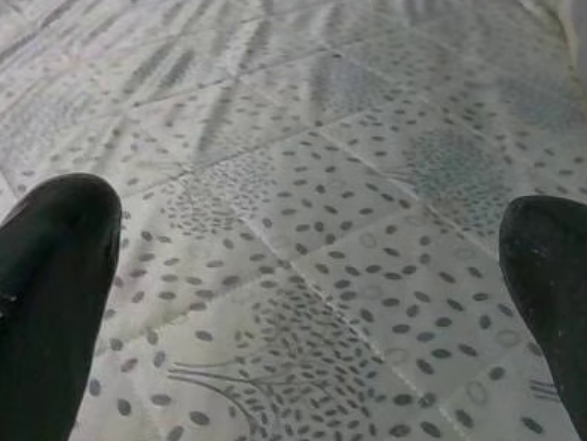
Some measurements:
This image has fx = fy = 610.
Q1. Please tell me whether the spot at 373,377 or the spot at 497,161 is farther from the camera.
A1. The spot at 497,161 is further.

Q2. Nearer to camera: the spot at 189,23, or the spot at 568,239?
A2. That's the spot at 568,239.

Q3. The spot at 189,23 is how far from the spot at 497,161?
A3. They're about 342 millimetres apart.

